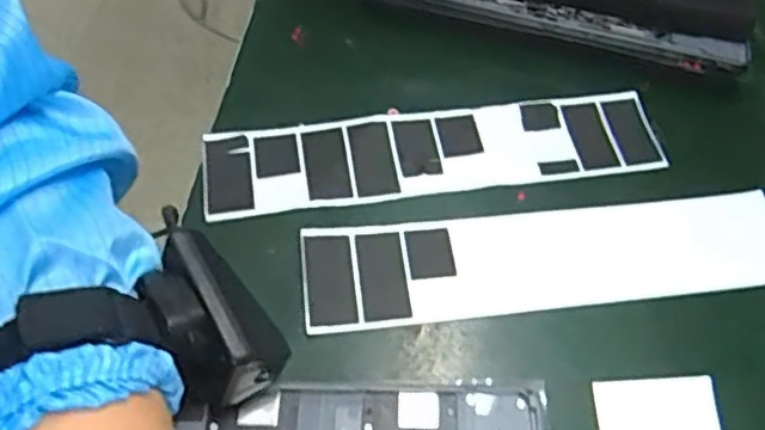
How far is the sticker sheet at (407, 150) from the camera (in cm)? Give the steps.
Edges: (200, 178), (653, 127)
Physical span ≈ 26.8 cm
Span in the image = √((653 − 200)² + (178 − 127)²) = 456 px
Focal length ≈ 730 px
Distance = focal length × physical span / span in the image = 730 × 26.8 / 456 = 42.9 cm
